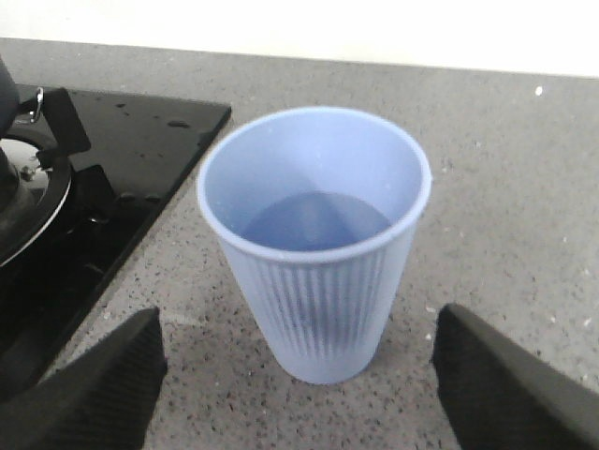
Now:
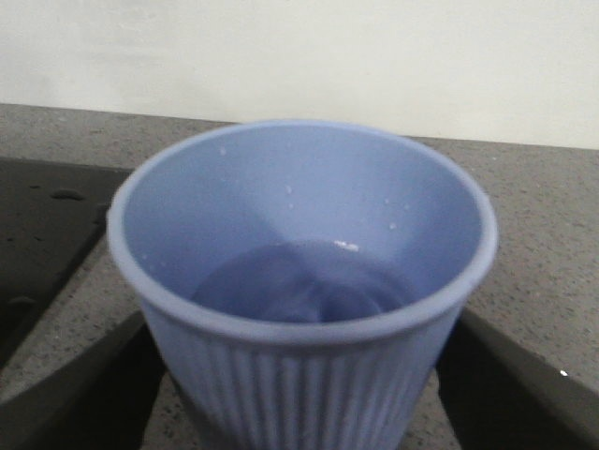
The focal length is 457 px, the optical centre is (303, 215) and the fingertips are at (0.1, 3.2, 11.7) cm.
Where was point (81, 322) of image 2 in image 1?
[190, 213]
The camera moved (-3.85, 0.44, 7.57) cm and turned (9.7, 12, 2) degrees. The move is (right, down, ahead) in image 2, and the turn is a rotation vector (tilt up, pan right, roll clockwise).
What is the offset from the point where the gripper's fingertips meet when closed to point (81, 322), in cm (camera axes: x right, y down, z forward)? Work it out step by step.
In image 1: (190, 213)
Lens distortion: small
Corrected for the turn = (190, 213) rotated by (-9.7, -12, -2) degrees = (80, 300)
Parallax in y = 300 − 322 = -22 px
Pixels from centre = 300 − 215 = 85 px
Depth = (focal length × move down − pixels from centre × move ahead) / parallax = (457 × 0.44 − 85 × 7.57) / (-22) = (201.08 − 643.45) / (-22) = -442.37 / (-22) = 20.1 cm
Right of the camera ≈ -9.6 cm
Down from the camera ≈ 4.7 cm
From the fingertips = (right, down, depth) − fingertips = (-9.6, 4.7, 20.1) − (0.1, 3.2, 11.7) = (-9.7, 1.5, 8.4) cm
Between the fingers? no
